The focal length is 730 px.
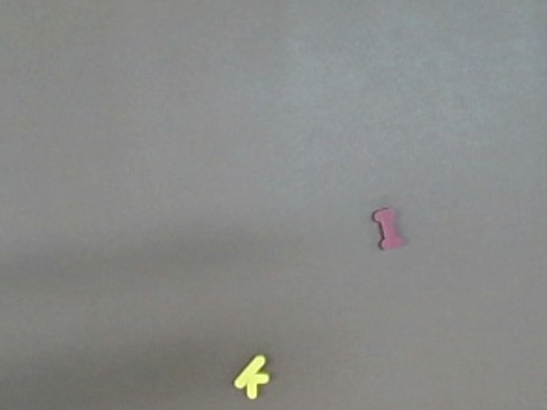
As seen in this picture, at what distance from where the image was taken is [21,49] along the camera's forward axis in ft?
1.890

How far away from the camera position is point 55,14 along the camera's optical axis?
0.574 meters

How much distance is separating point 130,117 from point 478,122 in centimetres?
27.5

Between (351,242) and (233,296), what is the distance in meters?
0.105

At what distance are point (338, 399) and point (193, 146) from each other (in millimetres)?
238

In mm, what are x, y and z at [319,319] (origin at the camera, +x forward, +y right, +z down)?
(589, 38, 94)

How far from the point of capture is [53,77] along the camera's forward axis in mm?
577

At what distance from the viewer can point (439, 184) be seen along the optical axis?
58.0 cm

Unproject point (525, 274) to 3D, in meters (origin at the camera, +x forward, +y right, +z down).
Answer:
(0.584, 0.206, 0.057)

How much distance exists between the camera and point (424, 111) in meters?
0.576

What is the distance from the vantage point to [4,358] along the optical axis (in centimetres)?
59.4

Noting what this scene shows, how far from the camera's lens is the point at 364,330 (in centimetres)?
58.9

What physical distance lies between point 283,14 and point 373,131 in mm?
115

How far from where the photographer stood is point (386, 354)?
1.937 ft

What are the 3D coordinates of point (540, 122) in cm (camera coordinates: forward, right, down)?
(57.6, 21.2, -6.5)

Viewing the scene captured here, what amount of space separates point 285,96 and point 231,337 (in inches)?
7.85

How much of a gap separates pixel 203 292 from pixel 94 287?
0.088 m

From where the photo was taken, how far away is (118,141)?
1.905ft
